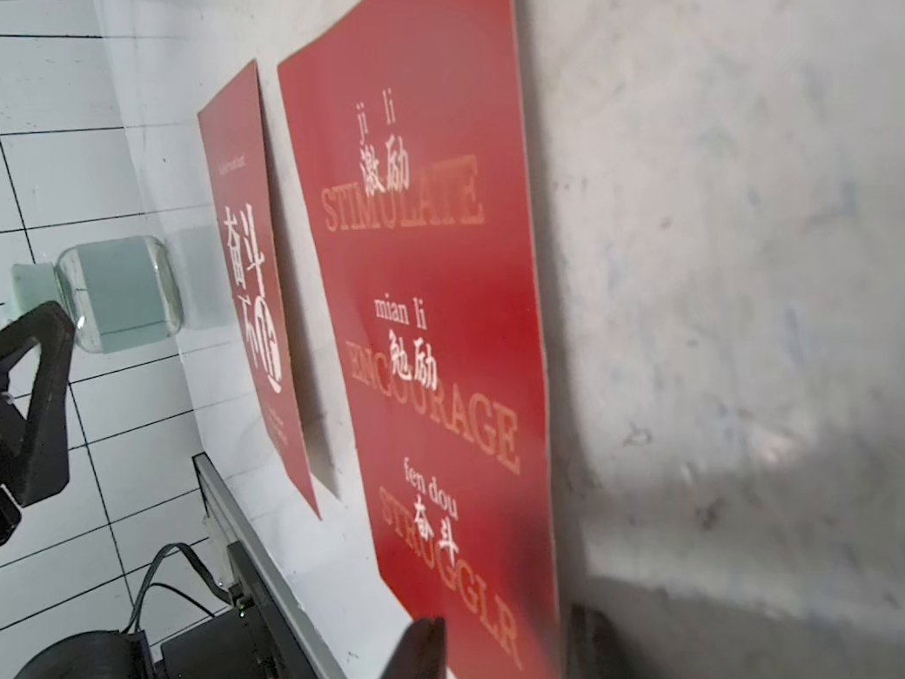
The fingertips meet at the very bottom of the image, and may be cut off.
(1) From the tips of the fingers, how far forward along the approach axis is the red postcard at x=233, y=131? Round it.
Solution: 15 centimetres
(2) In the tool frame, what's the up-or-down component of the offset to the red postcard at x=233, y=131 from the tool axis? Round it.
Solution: up 5 centimetres
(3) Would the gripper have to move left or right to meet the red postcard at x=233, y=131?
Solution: left
